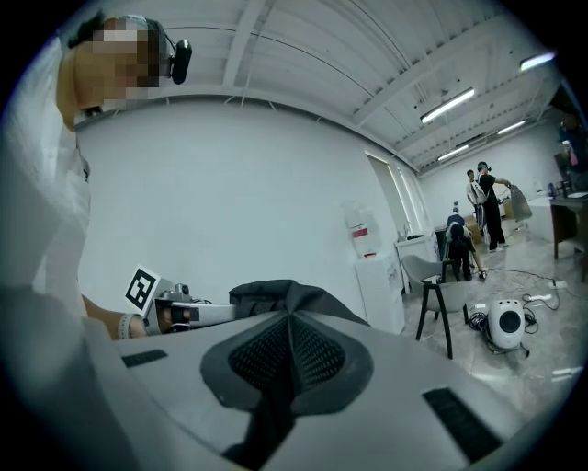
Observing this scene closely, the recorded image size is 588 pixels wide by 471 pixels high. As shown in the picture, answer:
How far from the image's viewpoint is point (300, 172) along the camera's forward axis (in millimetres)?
1191

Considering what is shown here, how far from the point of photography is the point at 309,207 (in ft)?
3.750

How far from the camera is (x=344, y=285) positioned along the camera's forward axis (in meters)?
1.149

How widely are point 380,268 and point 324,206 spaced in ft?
2.354

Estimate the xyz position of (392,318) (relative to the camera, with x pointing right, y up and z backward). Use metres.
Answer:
(0.853, -0.700, -0.954)

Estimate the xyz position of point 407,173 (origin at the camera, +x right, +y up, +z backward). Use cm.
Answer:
(357.1, 203.7, -343.5)

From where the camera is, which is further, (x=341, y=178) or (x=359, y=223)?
(x=341, y=178)

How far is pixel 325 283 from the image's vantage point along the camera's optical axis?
1059mm

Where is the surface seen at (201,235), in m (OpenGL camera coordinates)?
(-0.545, 0.017, -0.730)

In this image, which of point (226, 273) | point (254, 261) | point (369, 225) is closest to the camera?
point (226, 273)

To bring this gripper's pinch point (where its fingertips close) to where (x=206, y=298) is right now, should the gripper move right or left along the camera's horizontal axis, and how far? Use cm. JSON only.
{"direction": "left", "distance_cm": 48.8}

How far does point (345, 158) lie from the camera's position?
5.388ft

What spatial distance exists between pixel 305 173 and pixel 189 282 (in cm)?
123.0

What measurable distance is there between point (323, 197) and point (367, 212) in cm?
42.0

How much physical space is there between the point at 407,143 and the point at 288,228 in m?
3.840

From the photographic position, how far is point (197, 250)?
2.304 ft

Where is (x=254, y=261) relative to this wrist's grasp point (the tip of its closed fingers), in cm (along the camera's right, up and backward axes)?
(-24.5, -9.6, -73.9)

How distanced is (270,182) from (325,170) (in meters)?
0.682

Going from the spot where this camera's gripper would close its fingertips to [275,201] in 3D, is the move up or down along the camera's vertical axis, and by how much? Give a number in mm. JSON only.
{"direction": "up", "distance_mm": 327}

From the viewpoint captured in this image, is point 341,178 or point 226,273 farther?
point 341,178

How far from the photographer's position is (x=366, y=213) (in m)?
1.124

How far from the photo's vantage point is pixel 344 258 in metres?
1.207

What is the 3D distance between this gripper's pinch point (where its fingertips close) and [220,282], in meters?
0.777

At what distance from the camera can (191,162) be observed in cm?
76.5

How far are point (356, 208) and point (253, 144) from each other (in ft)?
3.475

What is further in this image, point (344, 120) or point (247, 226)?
point (344, 120)

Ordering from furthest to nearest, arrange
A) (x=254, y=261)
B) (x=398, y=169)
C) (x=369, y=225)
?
(x=398, y=169), (x=369, y=225), (x=254, y=261)
